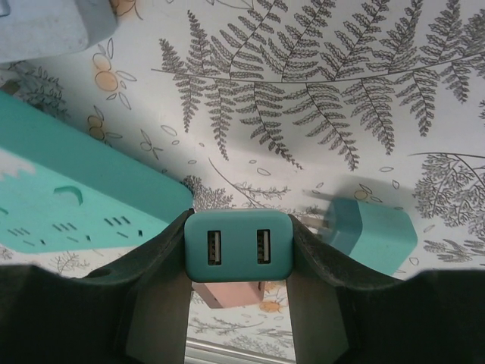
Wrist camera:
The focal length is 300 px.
the teal plug @ column 376, row 234 L-R distance from jaws - right by 72 mm
